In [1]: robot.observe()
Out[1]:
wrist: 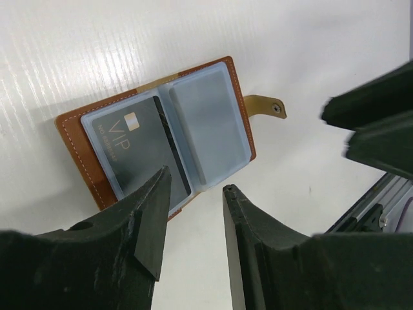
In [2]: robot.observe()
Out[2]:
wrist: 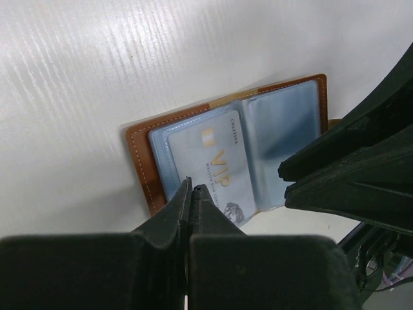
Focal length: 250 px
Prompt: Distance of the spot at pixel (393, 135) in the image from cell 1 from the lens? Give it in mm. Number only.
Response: 109

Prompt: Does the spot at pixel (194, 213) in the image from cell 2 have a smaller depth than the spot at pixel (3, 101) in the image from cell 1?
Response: yes

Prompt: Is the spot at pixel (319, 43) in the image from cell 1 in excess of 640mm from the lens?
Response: no

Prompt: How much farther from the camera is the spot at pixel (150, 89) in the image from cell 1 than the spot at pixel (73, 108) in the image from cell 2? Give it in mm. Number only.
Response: 57

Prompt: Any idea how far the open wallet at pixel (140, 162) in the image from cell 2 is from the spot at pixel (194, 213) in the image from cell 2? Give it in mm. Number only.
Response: 66

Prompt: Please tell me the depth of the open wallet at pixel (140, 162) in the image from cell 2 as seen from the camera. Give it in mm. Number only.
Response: 150

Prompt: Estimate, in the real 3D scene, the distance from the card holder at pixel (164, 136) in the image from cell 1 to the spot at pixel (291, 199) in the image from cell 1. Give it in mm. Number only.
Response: 201

